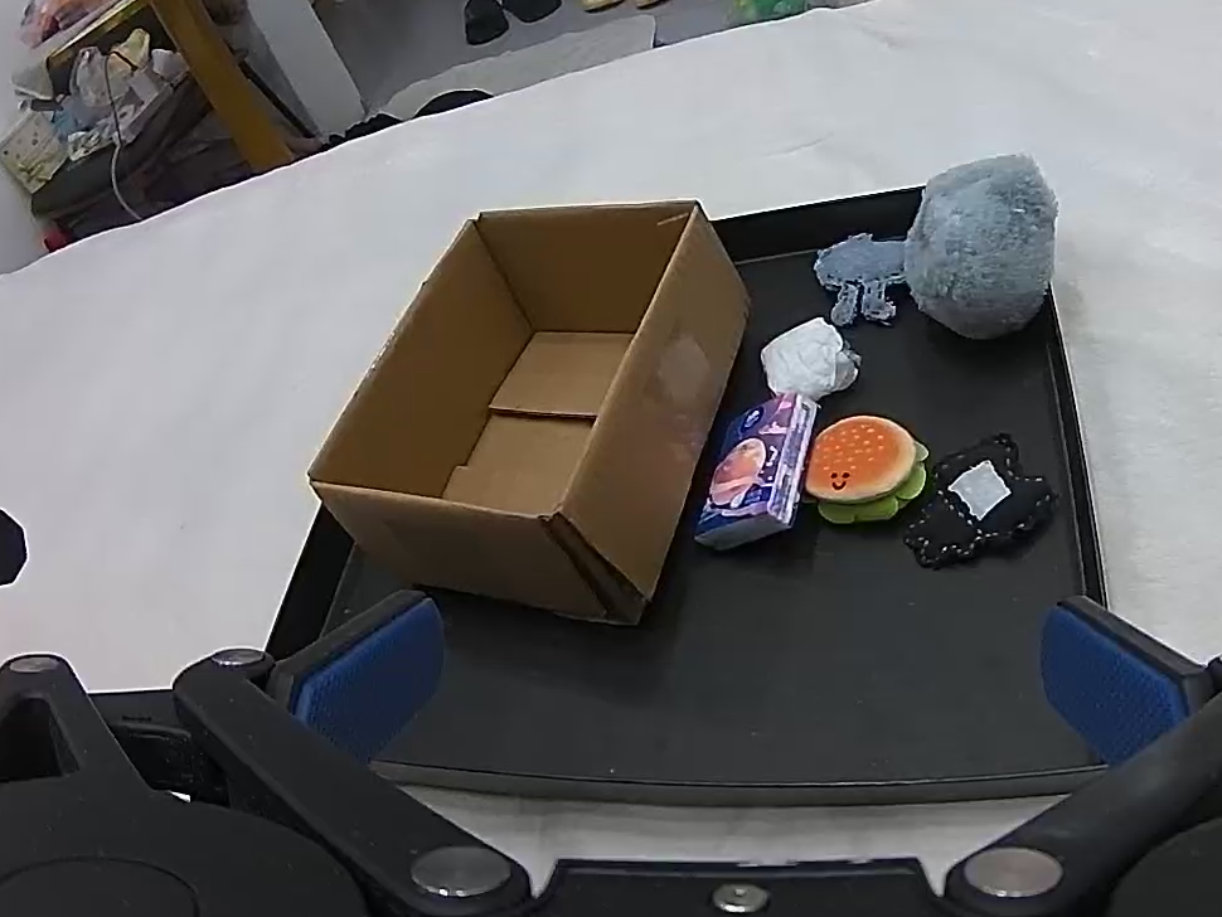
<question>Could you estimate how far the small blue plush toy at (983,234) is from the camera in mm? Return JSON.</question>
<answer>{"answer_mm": 439}</answer>
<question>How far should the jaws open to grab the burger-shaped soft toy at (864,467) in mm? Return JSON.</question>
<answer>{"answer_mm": 54}</answer>
